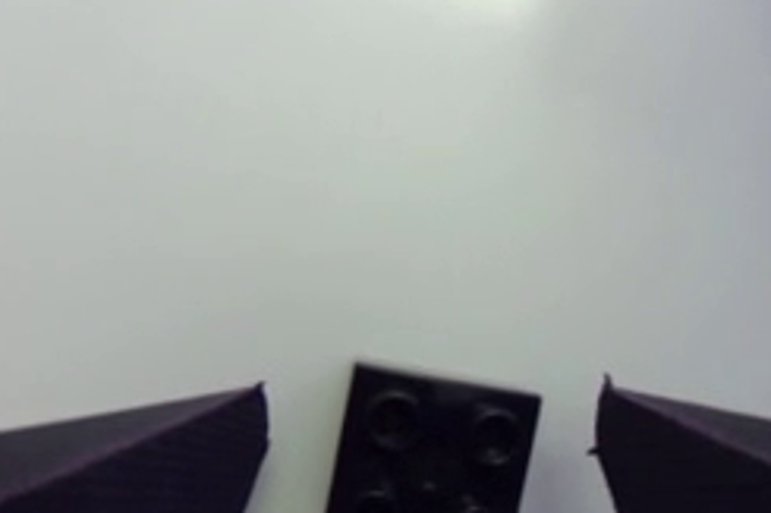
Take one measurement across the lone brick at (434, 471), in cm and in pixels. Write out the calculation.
Real size: about 3.0 cm
Opposite edges: (339, 453), (522, 488)
Apparent size = sqrt((522 - 339)^2 + (488 - 453)^2) = 186 px
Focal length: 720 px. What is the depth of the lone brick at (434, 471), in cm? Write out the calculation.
Distance = focal length * real size / apparent size = 720 * 3.0 / 186 = 11.6 cm
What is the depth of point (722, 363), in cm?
13.6
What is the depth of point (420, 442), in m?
0.109
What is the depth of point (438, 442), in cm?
10.9
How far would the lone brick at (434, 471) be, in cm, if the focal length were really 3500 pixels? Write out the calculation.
Distance = focal length * real size / apparent size = 3500 * 3.0 / 186 = 56.5 cm
